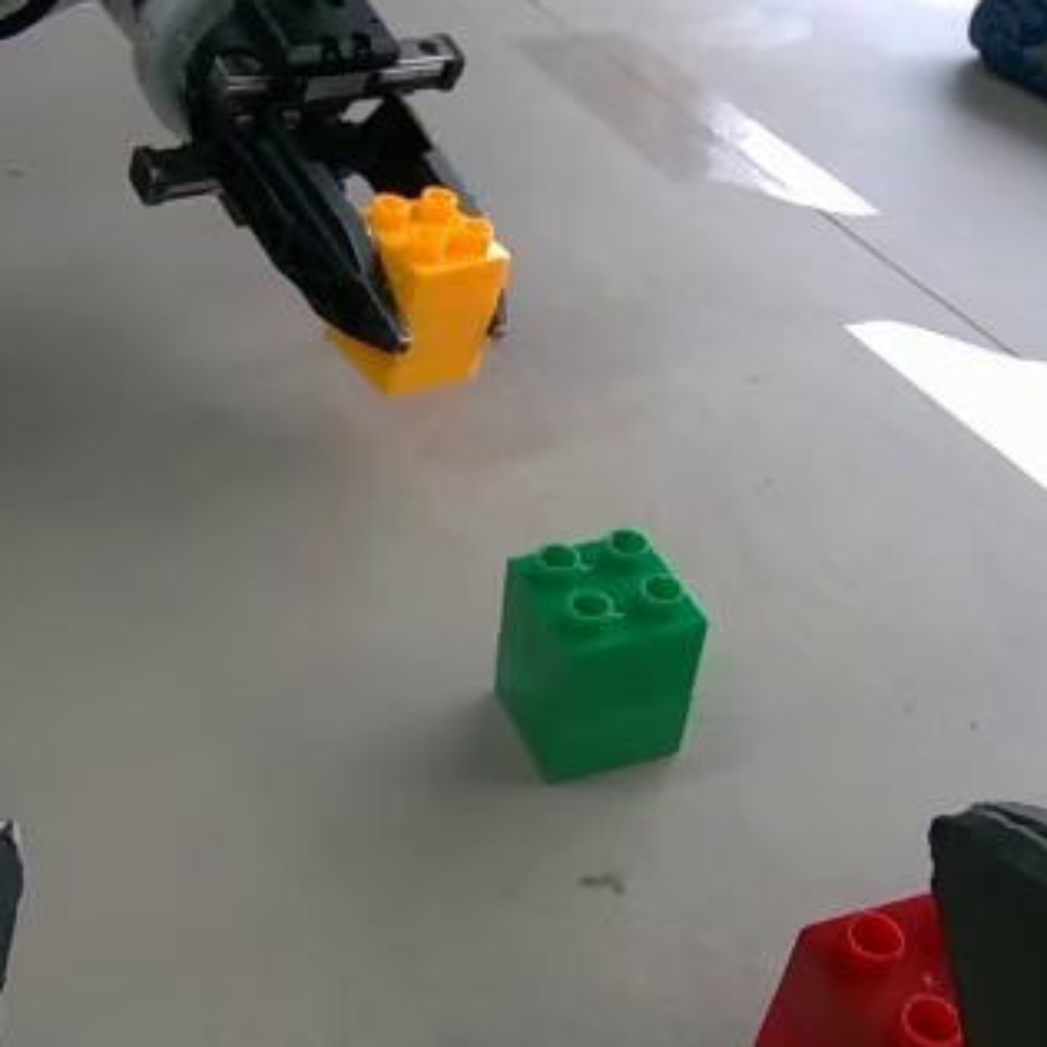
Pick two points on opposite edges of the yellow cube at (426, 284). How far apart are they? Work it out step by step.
True size ≈ 5.2 cm
Endpoints: (399, 393), (450, 190)
Size in pixels = √((450 - 399)² + (393 - 190)²) = 209 px
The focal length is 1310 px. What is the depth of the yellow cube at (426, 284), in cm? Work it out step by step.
Distance = focal length × true size / size in pixels = 1310 × 5.2 / 209 = 32.6 cm
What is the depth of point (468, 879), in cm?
25.0
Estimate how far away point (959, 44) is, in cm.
55.2
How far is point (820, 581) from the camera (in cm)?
30.9
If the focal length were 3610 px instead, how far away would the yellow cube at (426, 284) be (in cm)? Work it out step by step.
Distance = focal length × true size / size in pixels = 3610 × 5.2 / 209 = 89.8 cm
